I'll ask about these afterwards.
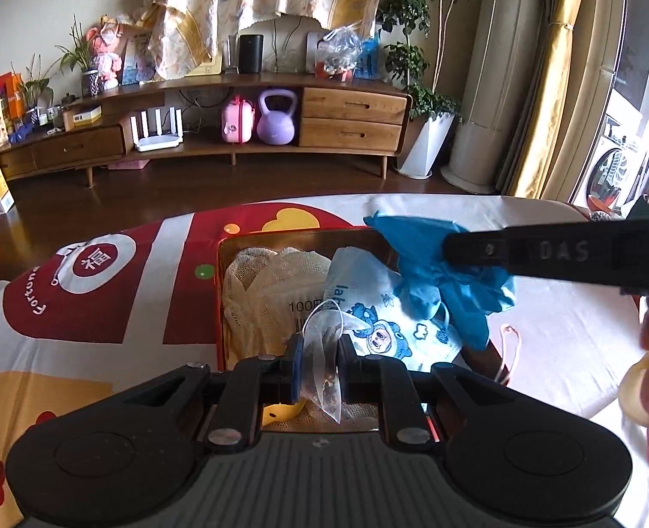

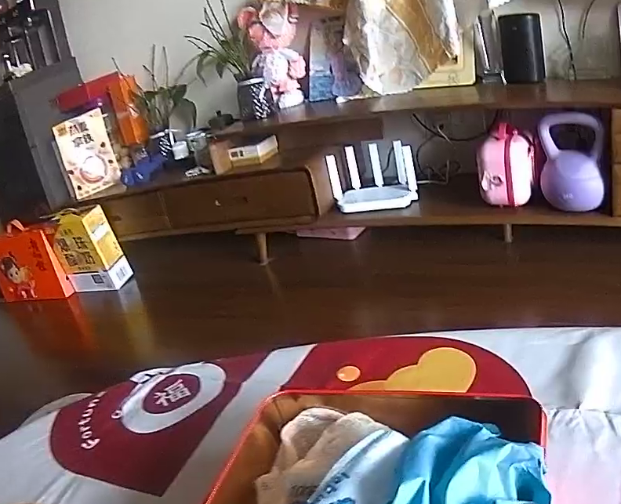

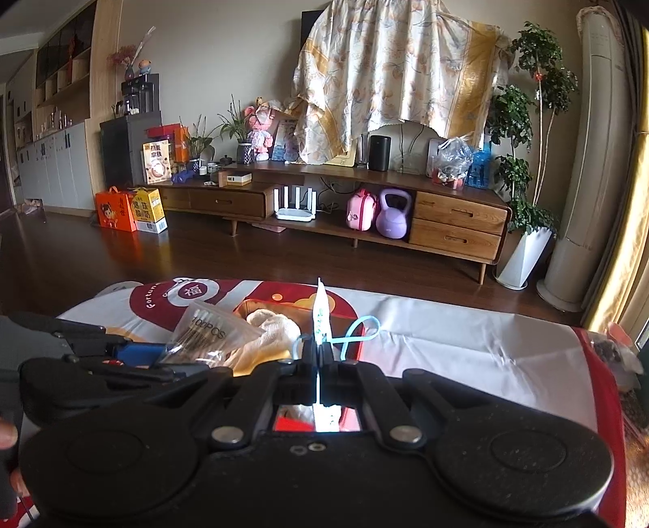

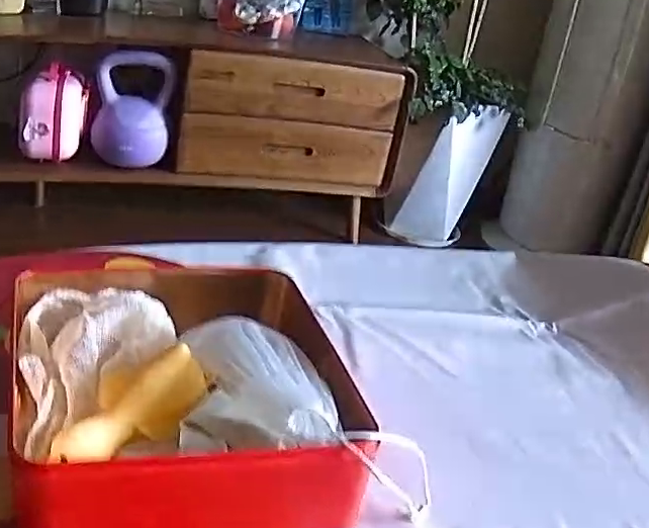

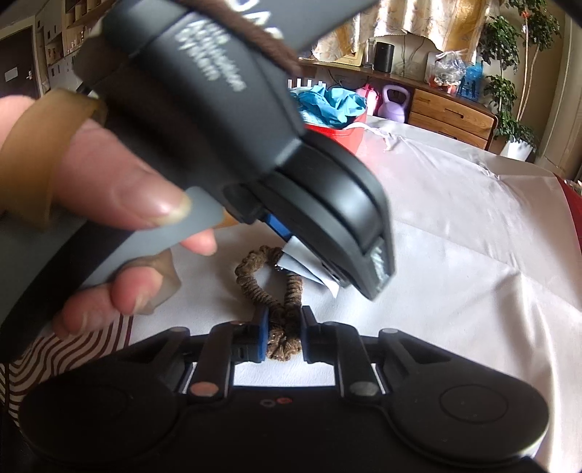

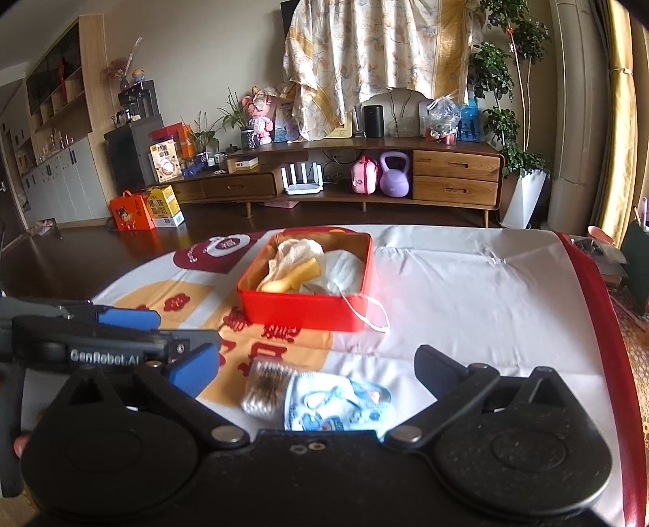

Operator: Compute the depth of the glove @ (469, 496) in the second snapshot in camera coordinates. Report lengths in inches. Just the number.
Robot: 9.0
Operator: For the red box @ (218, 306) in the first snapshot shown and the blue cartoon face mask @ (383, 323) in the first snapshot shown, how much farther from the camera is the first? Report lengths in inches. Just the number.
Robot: 1.9
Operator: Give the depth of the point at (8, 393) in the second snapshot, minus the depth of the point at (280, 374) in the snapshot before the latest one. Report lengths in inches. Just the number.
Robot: 61.4
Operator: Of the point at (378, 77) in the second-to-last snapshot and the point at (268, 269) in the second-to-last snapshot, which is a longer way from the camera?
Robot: point at (378, 77) in the second-to-last snapshot
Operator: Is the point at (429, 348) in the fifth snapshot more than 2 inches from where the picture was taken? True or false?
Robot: true
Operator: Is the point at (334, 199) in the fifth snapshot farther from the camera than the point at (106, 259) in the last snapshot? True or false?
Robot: false
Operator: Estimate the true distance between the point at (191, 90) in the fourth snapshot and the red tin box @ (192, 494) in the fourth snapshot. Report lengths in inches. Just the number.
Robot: 54.9
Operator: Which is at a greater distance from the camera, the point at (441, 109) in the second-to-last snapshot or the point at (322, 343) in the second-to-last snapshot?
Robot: point at (441, 109) in the second-to-last snapshot
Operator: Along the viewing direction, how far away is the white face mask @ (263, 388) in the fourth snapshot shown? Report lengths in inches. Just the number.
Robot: 15.0
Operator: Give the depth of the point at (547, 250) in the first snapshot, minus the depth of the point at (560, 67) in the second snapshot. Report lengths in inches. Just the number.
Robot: -58.8
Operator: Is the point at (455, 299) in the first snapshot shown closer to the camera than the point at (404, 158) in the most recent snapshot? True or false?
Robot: true
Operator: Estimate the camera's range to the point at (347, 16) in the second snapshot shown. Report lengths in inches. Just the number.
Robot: 65.3
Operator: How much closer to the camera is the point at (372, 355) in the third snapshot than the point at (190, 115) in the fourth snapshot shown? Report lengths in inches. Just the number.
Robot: 47.7
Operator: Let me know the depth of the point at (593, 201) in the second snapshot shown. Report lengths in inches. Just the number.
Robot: 54.6
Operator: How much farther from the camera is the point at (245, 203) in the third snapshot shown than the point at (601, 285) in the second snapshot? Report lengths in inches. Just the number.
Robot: 14.6
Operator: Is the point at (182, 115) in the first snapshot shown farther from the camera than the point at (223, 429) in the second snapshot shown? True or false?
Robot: true
